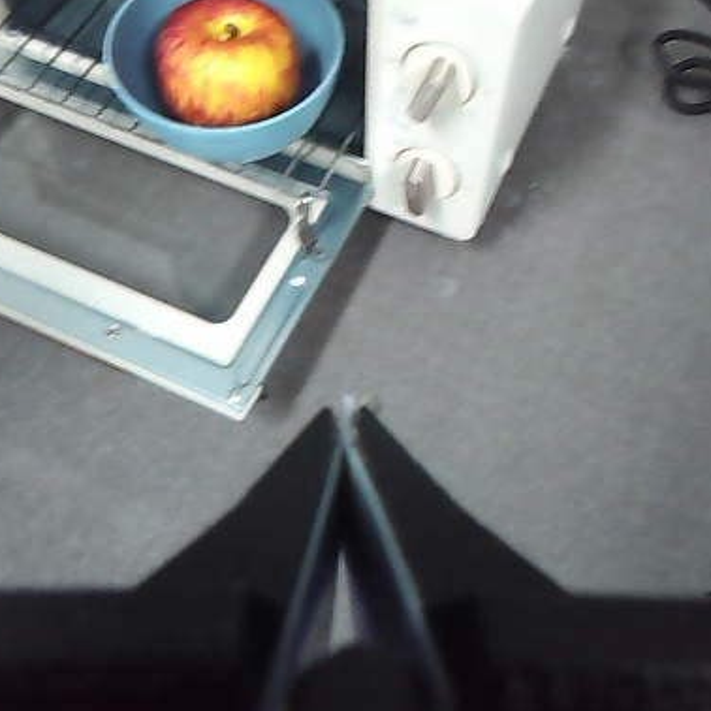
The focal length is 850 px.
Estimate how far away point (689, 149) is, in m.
0.58
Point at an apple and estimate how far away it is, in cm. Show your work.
Location: (226, 51)
Opposite edges: (157, 67), (297, 52)
Size in pixels = sqrt((297 - 157)^2 + (67 - 52)^2) = 141 px
Real size: about 7.1 cm
Depth = focal length * real size / size in pixels = 850 * 7.1 / 141 = 42.8 cm
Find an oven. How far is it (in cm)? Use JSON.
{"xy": [8, 187], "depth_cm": 55.0}
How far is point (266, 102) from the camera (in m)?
0.42
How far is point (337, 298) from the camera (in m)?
0.51
